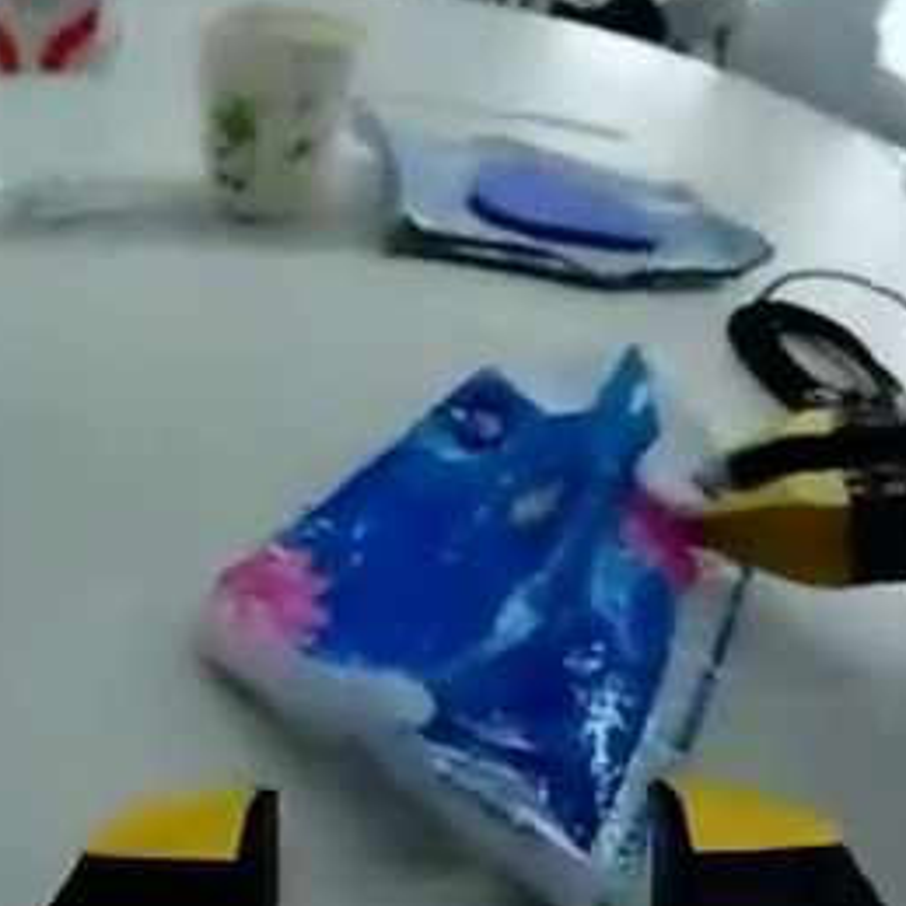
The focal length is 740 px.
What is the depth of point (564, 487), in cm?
18.9
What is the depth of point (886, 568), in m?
0.166
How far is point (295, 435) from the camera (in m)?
0.208
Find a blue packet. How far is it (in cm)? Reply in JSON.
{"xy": [494, 613], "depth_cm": 16.1}
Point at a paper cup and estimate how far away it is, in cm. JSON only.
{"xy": [278, 68], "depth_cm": 24.0}
